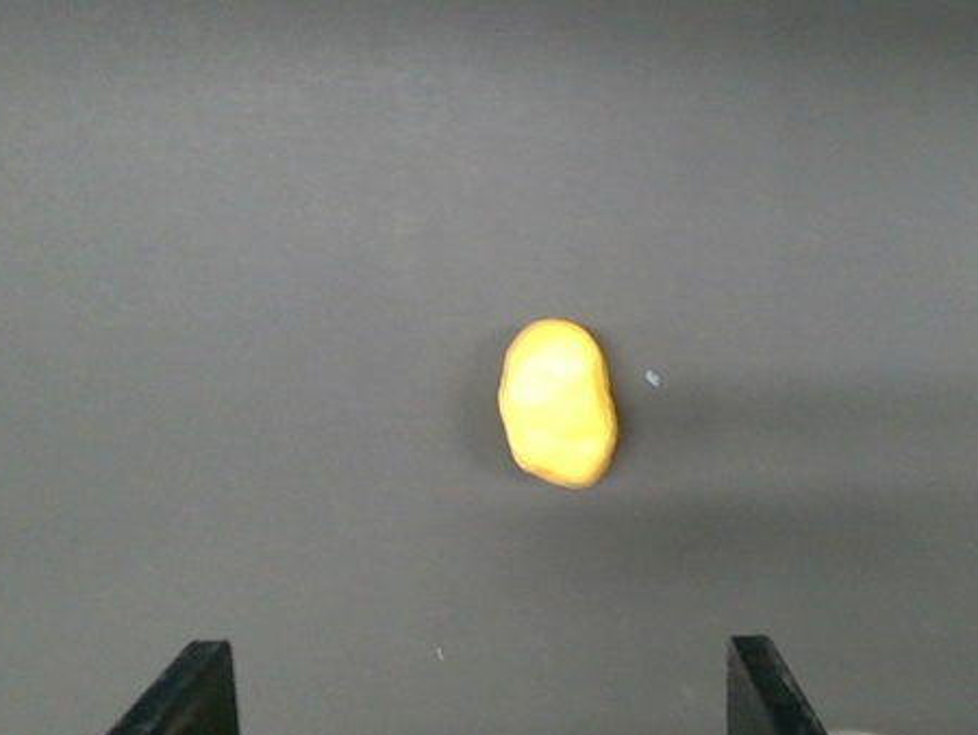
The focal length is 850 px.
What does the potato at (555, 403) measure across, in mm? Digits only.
62
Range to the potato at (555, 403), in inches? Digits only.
17.9
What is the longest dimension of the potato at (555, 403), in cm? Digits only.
9.5
